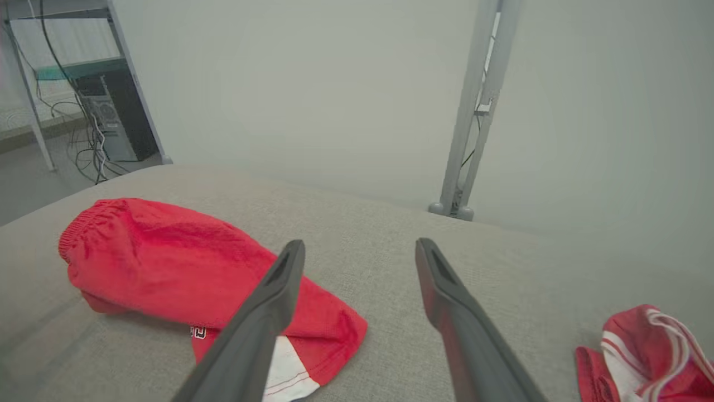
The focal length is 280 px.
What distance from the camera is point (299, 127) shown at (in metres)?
0.76

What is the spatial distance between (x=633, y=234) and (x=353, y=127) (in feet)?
2.27

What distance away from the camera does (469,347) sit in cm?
6.6

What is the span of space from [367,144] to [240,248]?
512 mm

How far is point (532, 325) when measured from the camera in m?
0.26

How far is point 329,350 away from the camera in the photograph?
0.23 meters

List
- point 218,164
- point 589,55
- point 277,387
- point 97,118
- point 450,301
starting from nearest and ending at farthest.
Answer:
point 450,301
point 277,387
point 589,55
point 218,164
point 97,118

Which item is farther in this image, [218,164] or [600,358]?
[218,164]

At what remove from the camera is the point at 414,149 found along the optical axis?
0.68 m

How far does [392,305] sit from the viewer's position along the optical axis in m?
0.28

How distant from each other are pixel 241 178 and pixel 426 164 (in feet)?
1.42

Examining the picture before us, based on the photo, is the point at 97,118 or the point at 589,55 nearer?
the point at 589,55

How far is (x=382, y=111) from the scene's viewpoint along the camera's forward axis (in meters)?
0.66

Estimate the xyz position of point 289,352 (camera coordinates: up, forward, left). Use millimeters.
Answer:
(-105, 225, 55)

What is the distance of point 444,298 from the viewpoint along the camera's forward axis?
0.08 metres

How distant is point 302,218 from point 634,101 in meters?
0.64

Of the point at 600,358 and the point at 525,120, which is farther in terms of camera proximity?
the point at 525,120

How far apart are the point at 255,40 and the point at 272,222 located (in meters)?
0.54

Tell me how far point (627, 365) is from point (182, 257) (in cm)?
39.8

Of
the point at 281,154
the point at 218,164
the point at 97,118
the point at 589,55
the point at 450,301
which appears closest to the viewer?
the point at 450,301

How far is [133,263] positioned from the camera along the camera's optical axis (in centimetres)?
25.3

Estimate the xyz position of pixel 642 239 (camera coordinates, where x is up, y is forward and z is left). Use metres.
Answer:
(-0.035, 0.588, -0.640)

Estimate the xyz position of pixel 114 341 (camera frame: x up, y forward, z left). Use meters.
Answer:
(-0.109, 0.247, 0.223)
